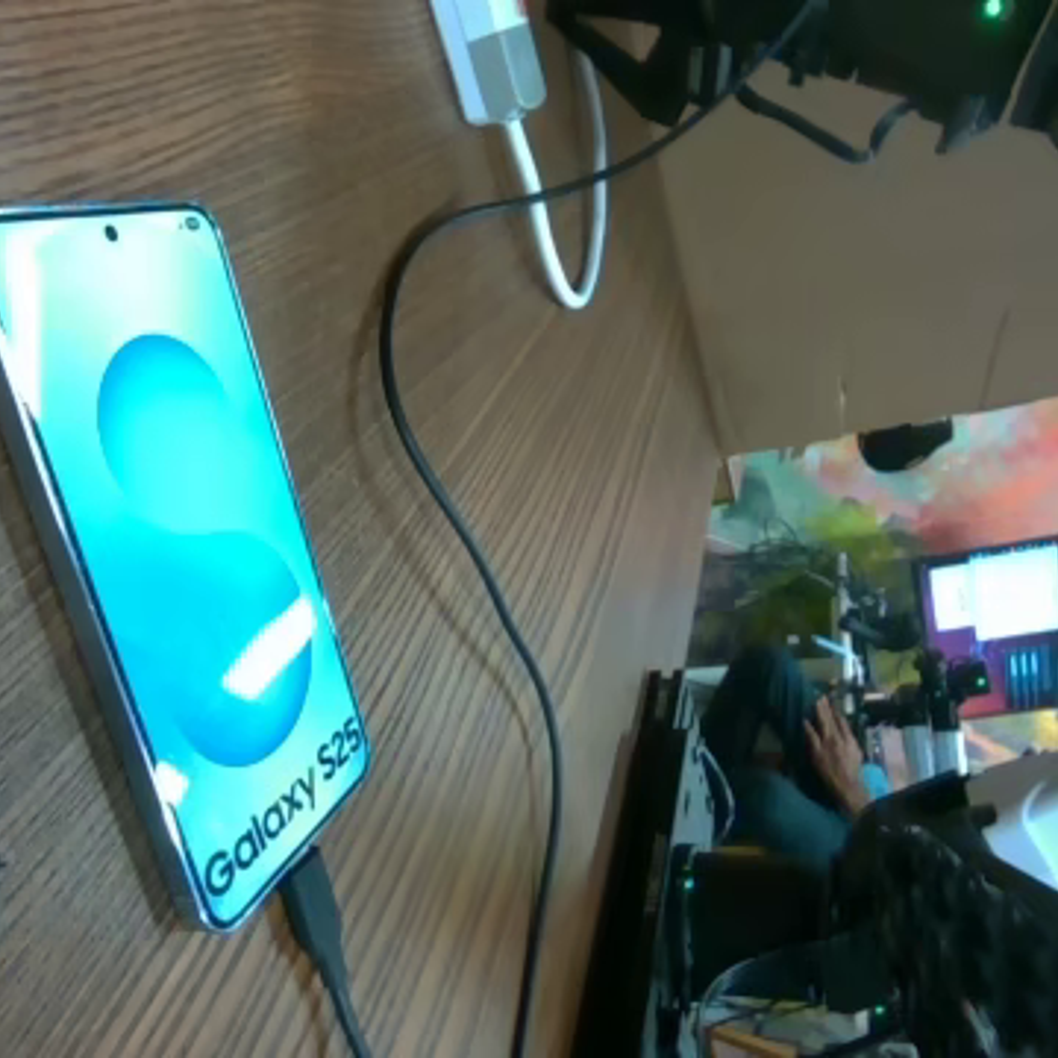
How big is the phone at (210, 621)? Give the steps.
Actual span ≈ 14.4 cm
Endpoints: (66, 206), (293, 861)
Apparent span = √((293 - 66)² + (861 - 206)²) = 693 px
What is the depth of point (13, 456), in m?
0.168
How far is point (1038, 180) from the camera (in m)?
0.707
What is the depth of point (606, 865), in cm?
43.1
